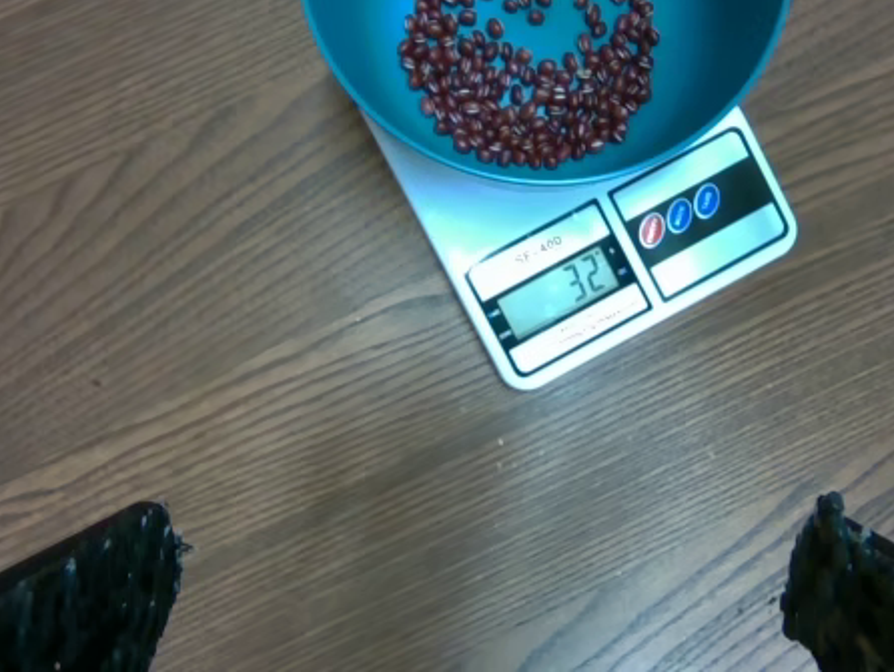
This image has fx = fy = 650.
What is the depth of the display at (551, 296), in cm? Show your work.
True span ≈ 5.2 cm
Edge pixels: (508, 320), (610, 265)
Span in pixels = √((610 - 508)² + (320 - 265)²) = 116 px
Distance = focal length · true span / span in pixels = 650 · 5.2 / 116 = 29.1 cm
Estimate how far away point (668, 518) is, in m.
0.299
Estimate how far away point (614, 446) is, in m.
0.302
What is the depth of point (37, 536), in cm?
29.6
